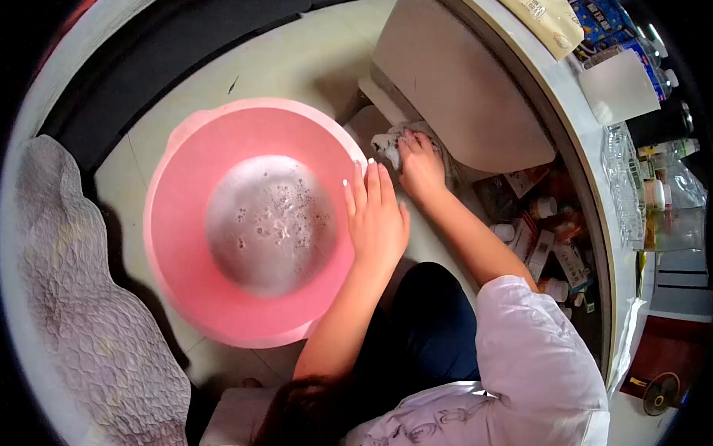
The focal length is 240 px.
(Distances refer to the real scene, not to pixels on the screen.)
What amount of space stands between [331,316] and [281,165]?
350 mm

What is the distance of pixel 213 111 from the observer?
29.9 centimetres

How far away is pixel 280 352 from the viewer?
0.51m

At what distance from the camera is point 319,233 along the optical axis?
50.6 centimetres

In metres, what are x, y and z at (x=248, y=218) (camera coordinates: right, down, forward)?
(-0.232, -0.012, 0.475)

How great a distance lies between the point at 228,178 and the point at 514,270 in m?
0.56

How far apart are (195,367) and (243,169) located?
542mm

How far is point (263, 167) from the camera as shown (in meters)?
0.49

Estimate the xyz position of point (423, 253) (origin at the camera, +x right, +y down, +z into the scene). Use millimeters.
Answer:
(158, 72, 544)

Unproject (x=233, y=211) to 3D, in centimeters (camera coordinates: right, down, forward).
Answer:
(-26.8, -2.8, 46.7)

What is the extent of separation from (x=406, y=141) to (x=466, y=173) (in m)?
0.12

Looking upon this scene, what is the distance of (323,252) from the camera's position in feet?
1.67

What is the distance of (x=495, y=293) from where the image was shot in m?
0.23

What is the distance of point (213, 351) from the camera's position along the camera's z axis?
46.0 centimetres

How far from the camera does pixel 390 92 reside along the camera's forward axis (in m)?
0.40

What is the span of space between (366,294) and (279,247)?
0.28 metres

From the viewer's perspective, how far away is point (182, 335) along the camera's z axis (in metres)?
0.45

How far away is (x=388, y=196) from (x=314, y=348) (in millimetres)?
223
